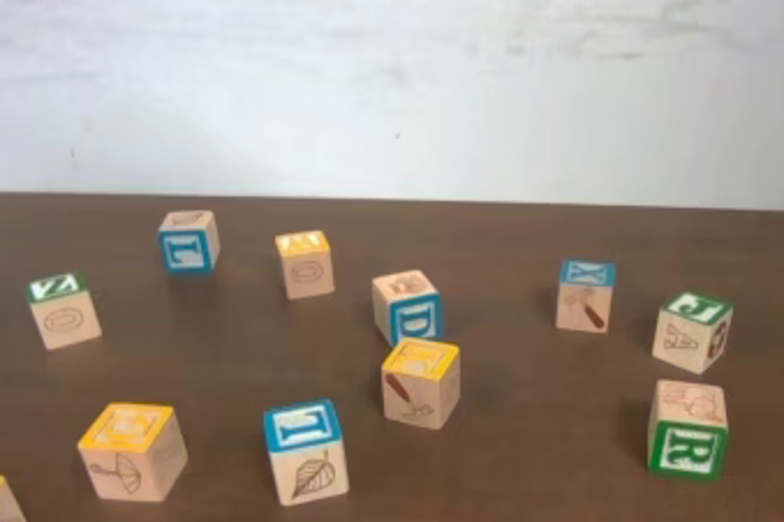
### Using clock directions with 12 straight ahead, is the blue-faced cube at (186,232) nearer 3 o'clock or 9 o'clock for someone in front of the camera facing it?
3 o'clock

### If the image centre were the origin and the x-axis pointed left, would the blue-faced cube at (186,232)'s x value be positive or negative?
Positive

